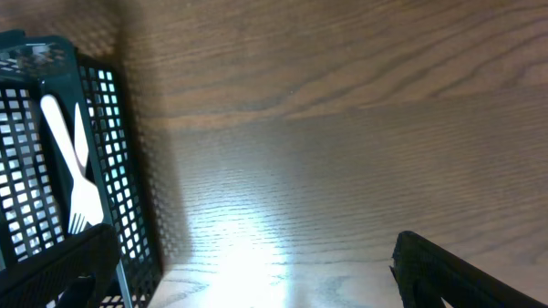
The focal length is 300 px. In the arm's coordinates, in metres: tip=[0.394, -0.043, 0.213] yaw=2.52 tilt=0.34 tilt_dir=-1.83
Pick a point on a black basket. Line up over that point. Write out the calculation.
Black basket: at (20, 67)
Going straight down, the gripper lands at: (281, 153)
Offset right in the image ≈ -0.256 m
Offset up in the image ≈ 0.086 m
Image right, in the arm's axes = (cos(yaw), sin(yaw)) = (cos(2.52), sin(2.52)) = (-0.813, 0.582)
Image up, in the arm's axes = (-sin(yaw), cos(yaw)) = (-0.582, -0.813)
Move = offset right × image right + offset up × image up = -0.256 × (-0.813, 0.582) + 0.086 × (-0.582, -0.813) = (0.158, -0.219) m
Goal = tip + move = (0.394, -0.043) + (0.158, -0.219) = (0.552, -0.262) m
Distance to move = √(0.158² + (-0.219)²) = 0.270 m
Already lined up (within 0.02 m)? 0.270 ≥ 0.02, so no
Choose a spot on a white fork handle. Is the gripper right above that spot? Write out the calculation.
White fork handle: at (50, 107)
Going straight down, the gripper lands at: (281, 153)
Offset right in the image ≈ -0.263 m
Offset up in the image ≈ 0.048 m
Image right, in the arm's axes = (cos(yaw), sin(yaw)) = (cos(2.52), sin(2.52)) = (-0.813, 0.582)
Image up, in the arm's axes = (-sin(yaw), cos(yaw)) = (-0.582, -0.813)
Move = offset right × image right + offset up × image up = -0.263 × (-0.813, 0.582) + 0.048 × (-0.582, -0.813) = (0.186, -0.192) m
Goal = tip + move = (0.394, -0.043) + (0.186, -0.192) = (0.580, -0.235) m
Distance to move = √(0.186² + (-0.192)²) = 0.267 m
Lined up (within 0.02 m)? 0.267 ≥ 0.02, so no
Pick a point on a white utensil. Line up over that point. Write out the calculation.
White utensil: at (85, 200)
Going straight down, the gripper lands at: (281, 153)
Offset right in the image ≈ -0.221 m
Offset up in the image ≈ -0.057 m
Image right, in the arm's axes = (cos(yaw), sin(yaw)) = (cos(2.52), sin(2.52)) = (-0.813, 0.582)
Image up, in the arm's axes = (-sin(yaw), cos(yaw)) = (-0.582, -0.813)
Move = offset right × image right + offset up × image up = -0.221 × (-0.813, 0.582) + (-0.057) × (-0.582, -0.813) = (0.213, -0.082) m
Goal = tip + move = (0.394, -0.043) + (0.213, -0.082) = (0.607, -0.125) m
Distance to move = √(0.213² + (-0.082)²) = 0.228 m
Already lined up (within 0.02 m)? 0.228 ≥ 0.02, so no
